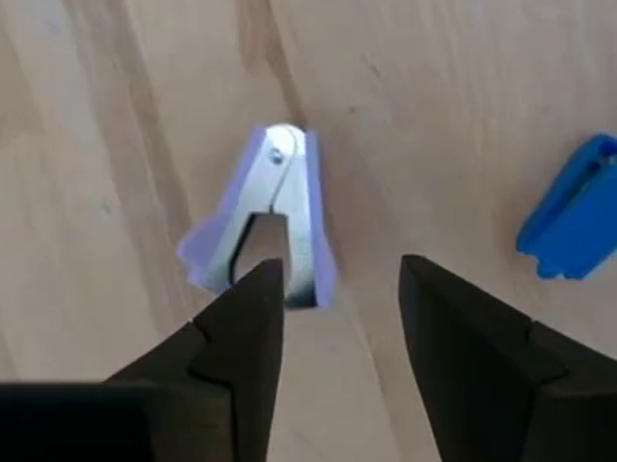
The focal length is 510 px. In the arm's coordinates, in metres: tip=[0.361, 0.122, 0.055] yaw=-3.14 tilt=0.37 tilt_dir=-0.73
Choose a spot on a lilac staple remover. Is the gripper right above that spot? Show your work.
Lilac staple remover: at (299, 193)
Spot straight below the gripper: (372, 229)
Error right in the image: about -0.020 m
Error up in the image: about 0.012 m
Image right, in the arm's axes = (cos(yaw), sin(yaw)) = (cos(-3.14), sin(-3.14)) = (-1.000, -0.002)
Image up, in the arm's axes = (-sin(yaw), cos(yaw)) = (0.002, -1.000)
Move = error right * image right + error up * image up = -0.020 * (-1.000, -0.002) + 0.012 * (0.002, -1.000) = (0.020, -0.012) m
Goal = tip + move = (0.361, 0.122) + (0.020, -0.012) = (0.381, 0.110) m
Distance to move = sqrt(0.020^2 + (-0.012)^2) = 0.023 m
Lined up (within 0.02 m)? 0.023 >= 0.02, so no
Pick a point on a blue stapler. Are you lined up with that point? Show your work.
Blue stapler: at (594, 205)
Spot straight below the gripper: (372, 229)
Error right in the image: about 0.056 m
Error up in the image: about 0.013 m
Image right, in the arm's axes = (cos(yaw), sin(yaw)) = (cos(-3.14), sin(-3.14)) = (-1.000, -0.002)
Image up, in the arm's axes = (-sin(yaw), cos(yaw)) = (0.002, -1.000)
Move = error right * image right + error up * image up = 0.056 * (-1.000, -0.002) + 0.013 * (0.002, -1.000) = (-0.056, -0.013) m
Goal = tip + move = (0.361, 0.122) + (-0.056, -0.013) = (0.305, 0.109) m
Distance to move = sqrt((-0.056)^2 + (-0.013)^2) = 0.057 m
Lined up (within 0.02 m)? 0.057 >= 0.02, so no
